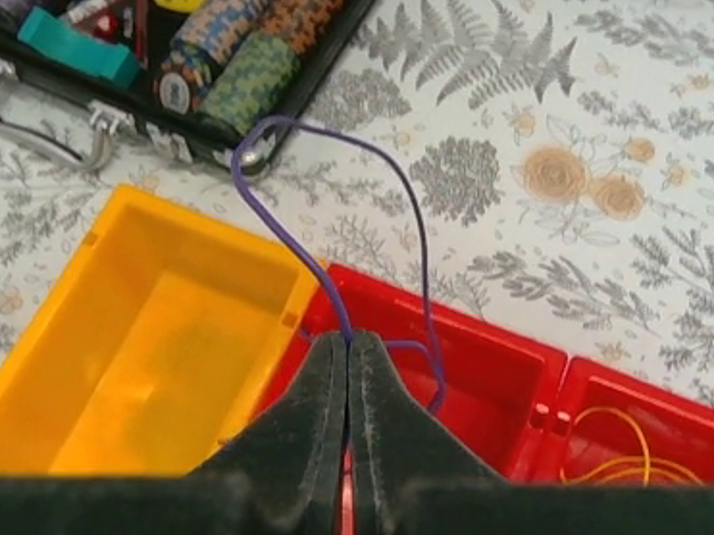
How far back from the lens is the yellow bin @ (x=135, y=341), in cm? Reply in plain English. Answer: The estimated depth of the yellow bin @ (x=135, y=341) from the camera is 43.4 cm.
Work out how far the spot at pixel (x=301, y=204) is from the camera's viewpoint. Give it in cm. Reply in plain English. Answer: From the viewpoint of this photo, the spot at pixel (x=301, y=204) is 46.9 cm away.
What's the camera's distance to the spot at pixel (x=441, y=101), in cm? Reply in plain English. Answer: The distance from the camera to the spot at pixel (x=441, y=101) comes out to 49.6 cm.
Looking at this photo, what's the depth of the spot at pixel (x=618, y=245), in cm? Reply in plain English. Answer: In this image, the depth of the spot at pixel (x=618, y=245) is roughly 44.7 cm.
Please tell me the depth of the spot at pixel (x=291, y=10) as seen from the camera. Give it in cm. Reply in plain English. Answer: The distance from the camera to the spot at pixel (x=291, y=10) is 47.3 cm.
